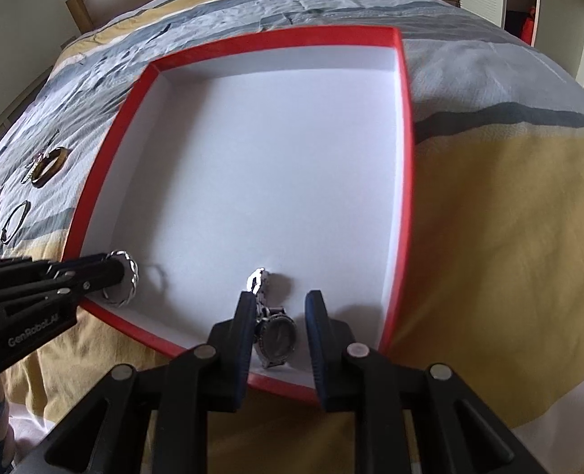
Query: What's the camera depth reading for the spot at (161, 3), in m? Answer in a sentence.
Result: Its depth is about 0.869 metres.
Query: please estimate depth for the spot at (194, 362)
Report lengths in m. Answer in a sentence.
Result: Its depth is about 0.070 metres.
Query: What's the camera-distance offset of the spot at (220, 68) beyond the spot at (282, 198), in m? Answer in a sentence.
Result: The spot at (220, 68) is 0.040 metres farther back.
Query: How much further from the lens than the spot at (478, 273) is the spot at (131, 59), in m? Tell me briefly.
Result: 0.370 metres, approximately.
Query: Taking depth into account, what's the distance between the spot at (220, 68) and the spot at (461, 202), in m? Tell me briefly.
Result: Estimated: 0.199 metres.
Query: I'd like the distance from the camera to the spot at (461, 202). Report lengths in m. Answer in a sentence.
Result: The depth is 0.128 metres.
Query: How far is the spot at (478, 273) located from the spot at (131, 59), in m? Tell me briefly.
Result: Roughly 0.744 metres in a straight line.
